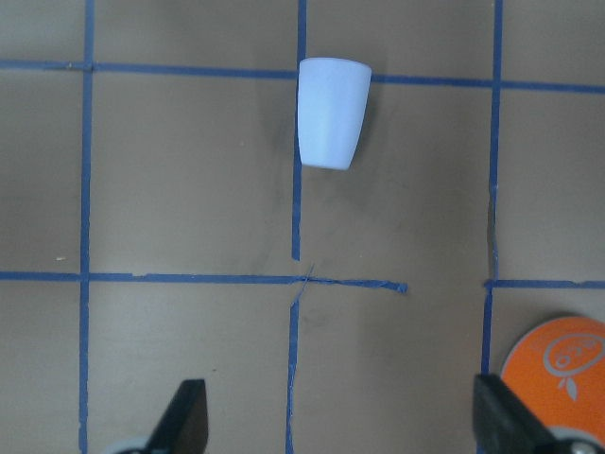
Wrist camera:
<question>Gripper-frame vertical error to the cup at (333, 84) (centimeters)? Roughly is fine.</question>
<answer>It's 17cm up.</answer>
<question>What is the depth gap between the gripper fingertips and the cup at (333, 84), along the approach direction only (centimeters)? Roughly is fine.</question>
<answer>Still 30cm.</answer>
